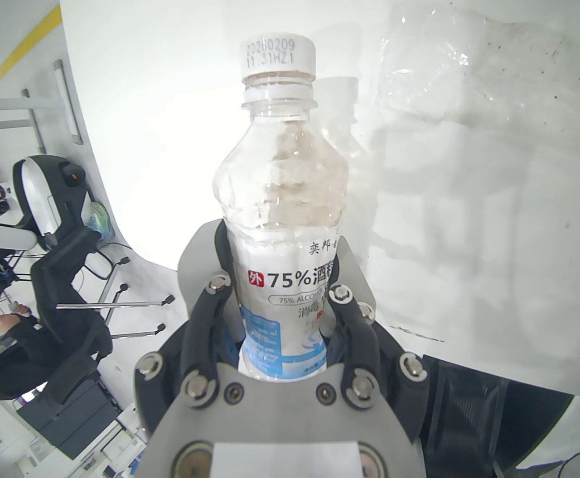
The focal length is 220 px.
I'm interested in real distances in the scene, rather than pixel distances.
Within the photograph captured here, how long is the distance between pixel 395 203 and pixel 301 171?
2.98 inches

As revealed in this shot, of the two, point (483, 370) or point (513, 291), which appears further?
point (483, 370)

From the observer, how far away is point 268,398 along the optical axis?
0.060m

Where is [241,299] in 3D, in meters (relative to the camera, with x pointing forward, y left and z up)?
(0.109, 0.020, -0.030)

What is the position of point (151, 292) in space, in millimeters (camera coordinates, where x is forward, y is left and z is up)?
(1605, 984, -389)

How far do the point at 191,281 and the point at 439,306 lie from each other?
0.506ft

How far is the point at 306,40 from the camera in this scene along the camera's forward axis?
0.075 metres

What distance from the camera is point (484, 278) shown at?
0.399ft

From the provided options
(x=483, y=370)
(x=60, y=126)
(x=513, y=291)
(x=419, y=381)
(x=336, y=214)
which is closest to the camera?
(x=419, y=381)

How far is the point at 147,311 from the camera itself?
1755 mm

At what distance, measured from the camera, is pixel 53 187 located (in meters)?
1.221

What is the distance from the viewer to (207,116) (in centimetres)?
16.3

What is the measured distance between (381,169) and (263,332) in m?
0.111

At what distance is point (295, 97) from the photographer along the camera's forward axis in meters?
0.081

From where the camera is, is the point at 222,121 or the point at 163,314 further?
the point at 163,314

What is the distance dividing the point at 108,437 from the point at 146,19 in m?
4.758

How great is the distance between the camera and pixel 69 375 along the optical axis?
39.62 inches

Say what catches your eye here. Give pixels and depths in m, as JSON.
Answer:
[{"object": "white-and-blue label", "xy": [282, 302], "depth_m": 0.100}]
